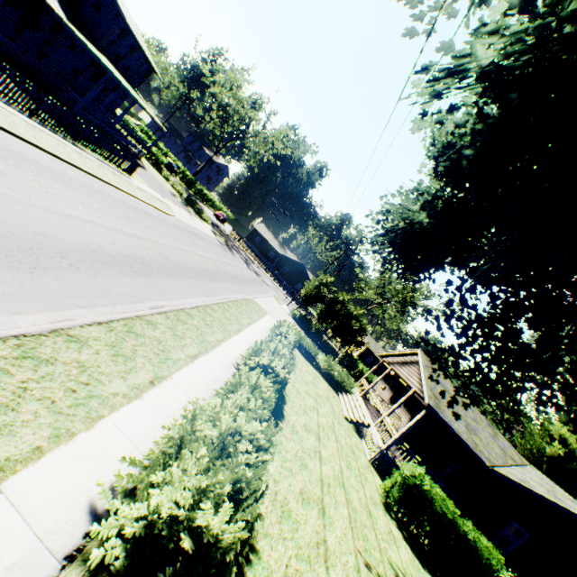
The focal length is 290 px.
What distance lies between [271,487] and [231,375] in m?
3.67

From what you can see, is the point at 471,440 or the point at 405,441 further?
the point at 405,441

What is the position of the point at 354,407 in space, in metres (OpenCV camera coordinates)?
(4.67, 8.42, 20.34)

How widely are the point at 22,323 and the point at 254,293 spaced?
71.0 ft

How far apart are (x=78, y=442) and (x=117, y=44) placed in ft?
110

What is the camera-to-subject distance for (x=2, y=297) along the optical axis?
5176 mm

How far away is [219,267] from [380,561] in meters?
19.2

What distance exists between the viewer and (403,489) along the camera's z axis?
40.3ft

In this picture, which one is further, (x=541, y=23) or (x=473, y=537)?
(x=473, y=537)

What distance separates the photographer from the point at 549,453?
26.0 m

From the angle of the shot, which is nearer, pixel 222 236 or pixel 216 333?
pixel 216 333

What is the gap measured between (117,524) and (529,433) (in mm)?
37090

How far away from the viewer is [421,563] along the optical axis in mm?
11078

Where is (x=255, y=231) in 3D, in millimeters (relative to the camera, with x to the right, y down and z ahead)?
(-7977, -13878, 69938)

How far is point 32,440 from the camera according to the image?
379 cm

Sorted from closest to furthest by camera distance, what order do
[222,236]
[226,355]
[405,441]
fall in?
1. [226,355]
2. [405,441]
3. [222,236]

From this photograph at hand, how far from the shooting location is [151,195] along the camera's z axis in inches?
885

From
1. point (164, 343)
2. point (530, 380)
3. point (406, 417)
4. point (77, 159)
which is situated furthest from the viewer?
point (406, 417)

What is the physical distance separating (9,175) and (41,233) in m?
2.68

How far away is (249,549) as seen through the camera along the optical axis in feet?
14.9

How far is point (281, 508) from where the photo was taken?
274 inches

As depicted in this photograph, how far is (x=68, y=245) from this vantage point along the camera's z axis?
812 cm

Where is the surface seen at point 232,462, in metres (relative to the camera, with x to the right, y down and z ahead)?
(-0.98, 3.03, 5.01)
